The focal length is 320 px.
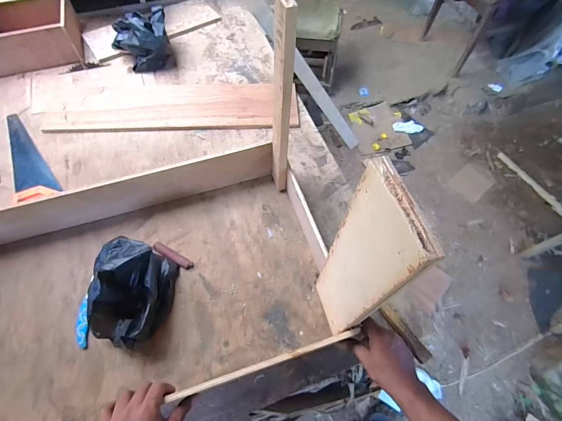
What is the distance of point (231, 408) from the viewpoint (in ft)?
1.963

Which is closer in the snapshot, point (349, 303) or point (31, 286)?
point (349, 303)

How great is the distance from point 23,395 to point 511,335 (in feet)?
5.481

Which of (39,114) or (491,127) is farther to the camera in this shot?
(491,127)

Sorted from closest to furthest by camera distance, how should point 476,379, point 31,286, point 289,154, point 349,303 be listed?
1. point 349,303
2. point 31,286
3. point 289,154
4. point 476,379

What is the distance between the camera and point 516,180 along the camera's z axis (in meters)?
1.739

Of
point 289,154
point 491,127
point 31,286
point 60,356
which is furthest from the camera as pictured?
point 491,127

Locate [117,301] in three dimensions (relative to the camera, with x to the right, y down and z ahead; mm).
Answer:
(-324, 180, 627)

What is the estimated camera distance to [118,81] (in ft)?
3.289

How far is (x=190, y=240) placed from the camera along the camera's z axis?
2.492ft

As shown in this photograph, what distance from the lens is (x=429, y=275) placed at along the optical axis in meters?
1.485

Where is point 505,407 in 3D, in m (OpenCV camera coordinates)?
(0.892, 0.784, 1.256)

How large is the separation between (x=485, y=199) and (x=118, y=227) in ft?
5.698

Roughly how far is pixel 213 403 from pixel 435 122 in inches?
77.21

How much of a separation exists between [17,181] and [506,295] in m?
1.875

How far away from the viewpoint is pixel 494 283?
4.816ft

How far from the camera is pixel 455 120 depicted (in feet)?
6.383

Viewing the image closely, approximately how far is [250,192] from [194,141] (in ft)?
0.768

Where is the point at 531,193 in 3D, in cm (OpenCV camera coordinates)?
(134.1, -9.0, 168.8)

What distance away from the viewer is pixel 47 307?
0.676m

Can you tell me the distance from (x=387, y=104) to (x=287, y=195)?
1.451m

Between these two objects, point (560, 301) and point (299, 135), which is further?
point (560, 301)

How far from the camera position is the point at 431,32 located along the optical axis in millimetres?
2248
